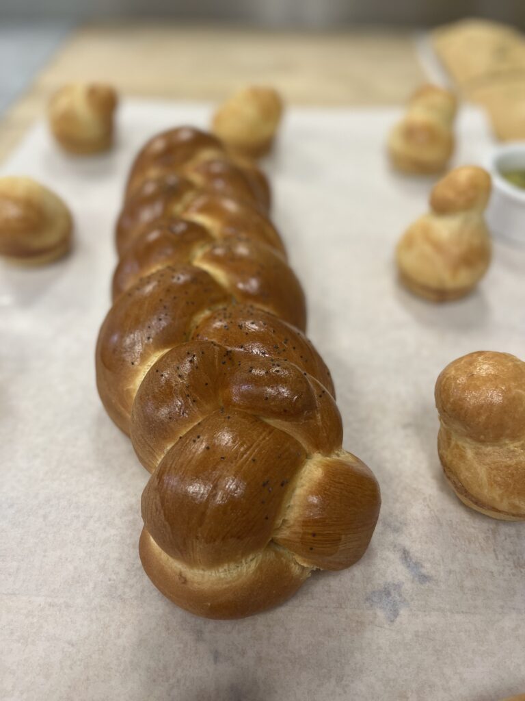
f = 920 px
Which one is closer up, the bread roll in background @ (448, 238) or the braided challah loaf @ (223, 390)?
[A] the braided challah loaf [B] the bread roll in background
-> [A] the braided challah loaf
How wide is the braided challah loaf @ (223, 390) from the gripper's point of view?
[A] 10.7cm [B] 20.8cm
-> [A] 10.7cm
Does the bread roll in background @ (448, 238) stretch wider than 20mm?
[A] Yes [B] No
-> [A] Yes
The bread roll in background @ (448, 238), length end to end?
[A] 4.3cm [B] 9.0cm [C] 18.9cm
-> [B] 9.0cm
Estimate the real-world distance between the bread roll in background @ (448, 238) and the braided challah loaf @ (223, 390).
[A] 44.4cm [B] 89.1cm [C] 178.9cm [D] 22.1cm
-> [D] 22.1cm
